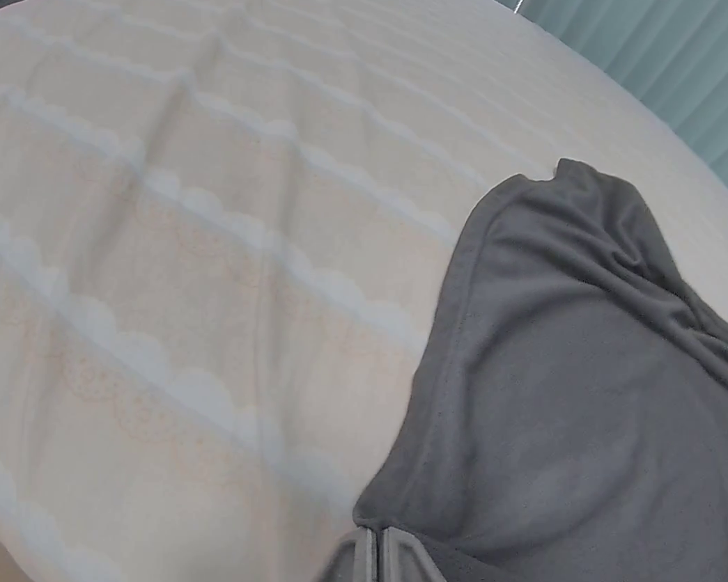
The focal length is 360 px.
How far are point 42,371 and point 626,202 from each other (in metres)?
0.392

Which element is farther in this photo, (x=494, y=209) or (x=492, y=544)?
(x=494, y=209)

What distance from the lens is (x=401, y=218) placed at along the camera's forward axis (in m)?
0.208

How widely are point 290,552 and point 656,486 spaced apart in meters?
0.210

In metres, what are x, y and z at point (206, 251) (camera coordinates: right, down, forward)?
(-0.071, -0.019, 0.158)

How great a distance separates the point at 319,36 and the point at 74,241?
308 millimetres

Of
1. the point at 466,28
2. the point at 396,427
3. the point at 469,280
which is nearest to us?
the point at 396,427

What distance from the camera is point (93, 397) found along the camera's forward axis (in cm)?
11.1

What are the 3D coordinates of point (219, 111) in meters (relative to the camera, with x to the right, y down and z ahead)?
(-0.093, -0.119, 0.218)

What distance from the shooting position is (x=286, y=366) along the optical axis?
0.139 metres

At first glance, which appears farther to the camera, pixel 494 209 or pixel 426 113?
pixel 426 113

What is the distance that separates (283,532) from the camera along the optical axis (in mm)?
105

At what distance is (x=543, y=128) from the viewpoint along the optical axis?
1.212 feet

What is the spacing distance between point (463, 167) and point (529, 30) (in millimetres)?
910

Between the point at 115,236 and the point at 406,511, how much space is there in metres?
0.172

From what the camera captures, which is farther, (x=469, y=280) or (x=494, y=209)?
(x=494, y=209)

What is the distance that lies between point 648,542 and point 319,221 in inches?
10.02

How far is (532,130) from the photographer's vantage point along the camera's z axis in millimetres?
353

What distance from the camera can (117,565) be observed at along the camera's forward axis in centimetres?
8.4

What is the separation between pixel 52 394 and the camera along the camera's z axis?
0.347ft

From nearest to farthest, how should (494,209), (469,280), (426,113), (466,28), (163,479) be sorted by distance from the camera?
(163,479) → (469,280) → (494,209) → (426,113) → (466,28)

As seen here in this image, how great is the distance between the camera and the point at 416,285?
0.183 meters

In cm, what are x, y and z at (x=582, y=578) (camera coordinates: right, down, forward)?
(10.1, 12.7, 11.4)
